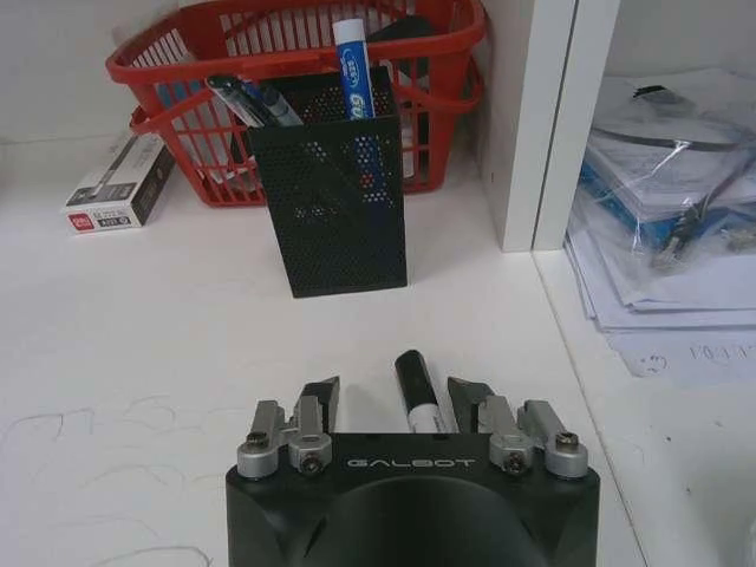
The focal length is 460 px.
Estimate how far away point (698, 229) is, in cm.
25.6
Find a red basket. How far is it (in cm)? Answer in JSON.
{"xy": [255, 40], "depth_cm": 42.3}
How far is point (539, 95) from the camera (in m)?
0.231
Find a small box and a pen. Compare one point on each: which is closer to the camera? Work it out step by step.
Small box: pixel (116, 195), depth ≈ 36.0 cm
Pen: pixel (423, 416), depth ≈ 20.7 cm
Depths: 20.7 < 36.0
Closer to the camera: pen
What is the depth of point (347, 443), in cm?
13.4
